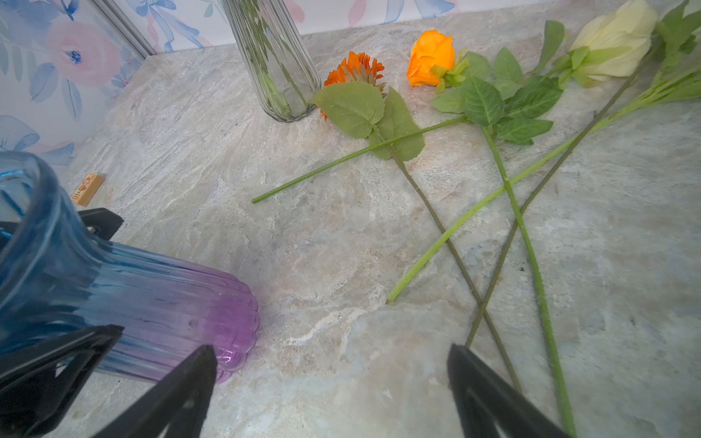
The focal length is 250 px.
If the image were flipped vertically, which would be further left, the cream bloom at (615, 42) or the orange bloom at (357, 68)?
=> the orange bloom
Would pushing the cream bloom at (615, 42) to the left, as seen from the camera, move it toward the orange bloom at (357, 68)?
=> yes
